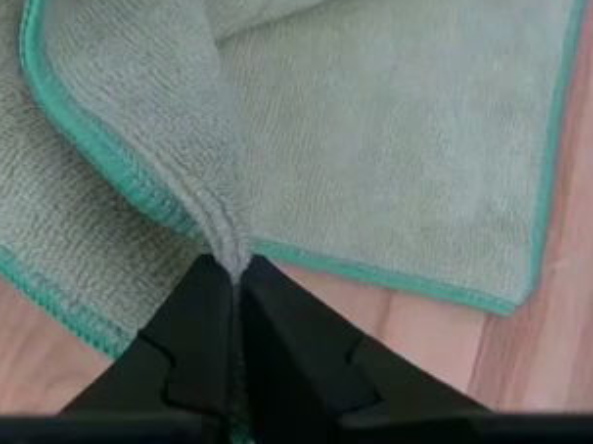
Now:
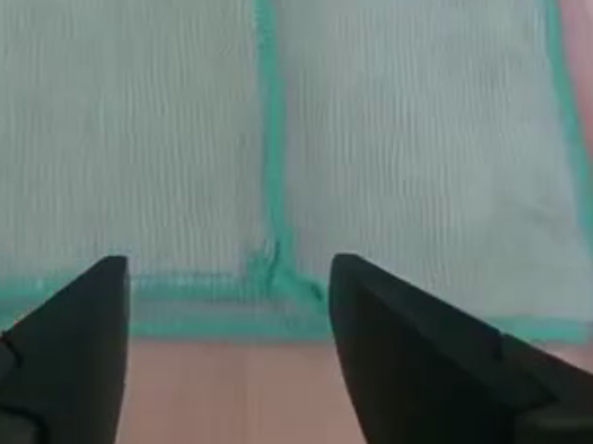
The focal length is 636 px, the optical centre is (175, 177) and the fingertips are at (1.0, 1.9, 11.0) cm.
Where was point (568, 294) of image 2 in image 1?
[508, 282]
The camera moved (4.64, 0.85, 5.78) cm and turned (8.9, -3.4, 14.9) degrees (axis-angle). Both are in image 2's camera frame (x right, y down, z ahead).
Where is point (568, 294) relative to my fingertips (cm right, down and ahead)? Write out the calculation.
Same point in image 1: (508, 282)
Lens distortion: small
Corrected for the turn = (508, 282) rotated by (-8.9, 3.4, -14.9) degrees = (598, 290)
Disparity in x = 598 - 568 = 30 px
Pixels from centre = 598 - 175 = 423 px
Depth = (focal length * move right - pixels from centre * move ahead) / disparity = (636 * 4.64 - 423 * 5.78) / 30 = (2951.04 - 2444.94) / 30 = 506.1 / 30 = 16.9 cm
Right of the camera = (x - centre x) * depth / focal length = (568 - 175) * 16.9 / 636 = 10.4 cm
Down from the camera = (y - centre y) * depth / focal length = (294 - 177) * 16.9 / 636 = 3.1 cm
From the fingertips = (right, down, depth) - fingertips = (10.4, 3.1, 16.9) - (1.0, 1.9, 11.0) = (9.4, 1.2, 5.9) cm
Between the fingers? no
